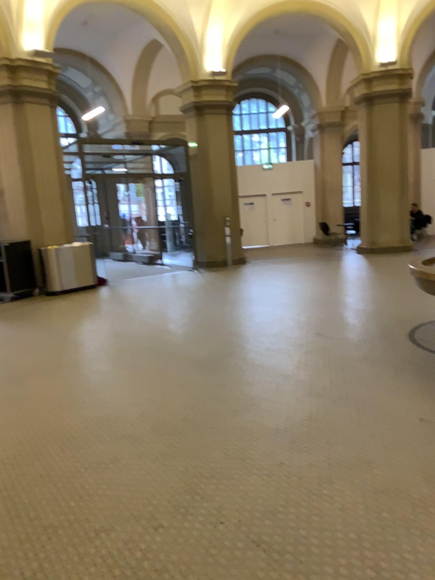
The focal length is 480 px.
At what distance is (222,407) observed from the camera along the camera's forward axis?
3688 mm

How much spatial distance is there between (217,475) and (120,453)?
71 centimetres

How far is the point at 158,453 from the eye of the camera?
9.97 ft

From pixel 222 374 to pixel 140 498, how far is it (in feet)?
6.43

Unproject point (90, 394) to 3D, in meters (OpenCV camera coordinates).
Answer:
(-1.10, 0.91, 4.13)

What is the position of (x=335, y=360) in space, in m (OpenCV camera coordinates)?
(1.11, 0.68, 4.55)

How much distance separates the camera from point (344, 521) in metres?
2.29

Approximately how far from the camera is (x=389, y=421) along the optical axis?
128 inches

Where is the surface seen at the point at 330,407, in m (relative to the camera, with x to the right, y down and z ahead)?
(0.83, 0.88, 3.53)

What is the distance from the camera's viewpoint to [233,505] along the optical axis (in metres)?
2.46

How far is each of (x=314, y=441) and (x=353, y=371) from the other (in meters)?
1.32

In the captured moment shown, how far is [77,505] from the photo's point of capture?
256 cm

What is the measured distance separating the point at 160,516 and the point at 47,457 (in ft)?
3.44

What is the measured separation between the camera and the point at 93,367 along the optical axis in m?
4.85

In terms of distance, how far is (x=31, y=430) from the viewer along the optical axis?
137 inches

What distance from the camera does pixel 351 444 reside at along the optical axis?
299cm

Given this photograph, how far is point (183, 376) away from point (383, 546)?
2588 millimetres
